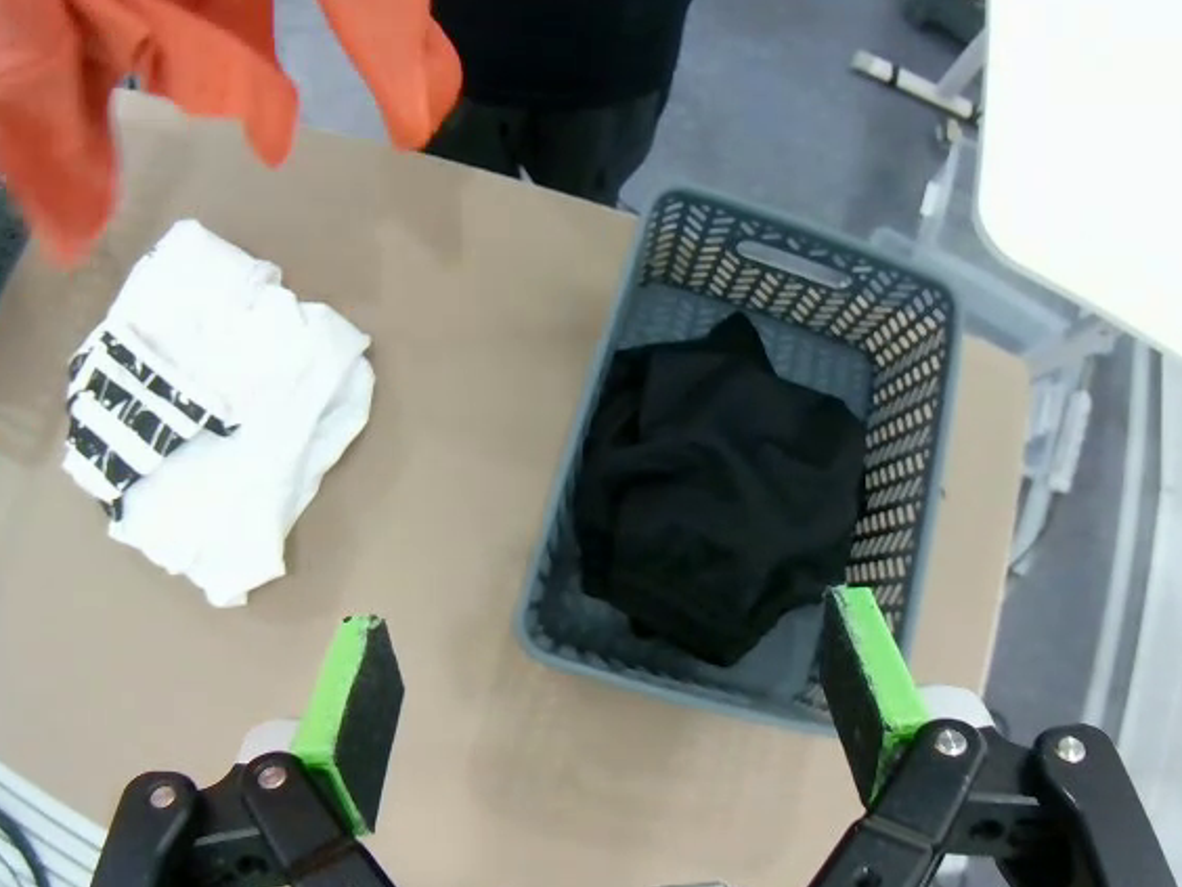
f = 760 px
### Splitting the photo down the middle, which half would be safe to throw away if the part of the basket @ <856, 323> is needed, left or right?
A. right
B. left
B

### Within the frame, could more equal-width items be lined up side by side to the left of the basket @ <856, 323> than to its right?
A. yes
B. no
A

